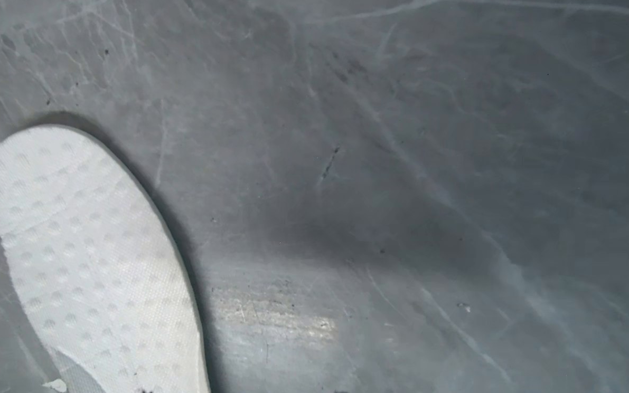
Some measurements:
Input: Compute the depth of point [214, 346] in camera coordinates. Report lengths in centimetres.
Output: 16.0
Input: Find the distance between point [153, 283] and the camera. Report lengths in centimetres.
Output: 14.7
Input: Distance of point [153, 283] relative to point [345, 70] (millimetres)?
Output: 117
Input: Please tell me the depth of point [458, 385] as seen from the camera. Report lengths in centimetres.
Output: 16.9
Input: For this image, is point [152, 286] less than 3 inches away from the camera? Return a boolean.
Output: False
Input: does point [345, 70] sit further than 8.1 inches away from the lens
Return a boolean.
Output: False
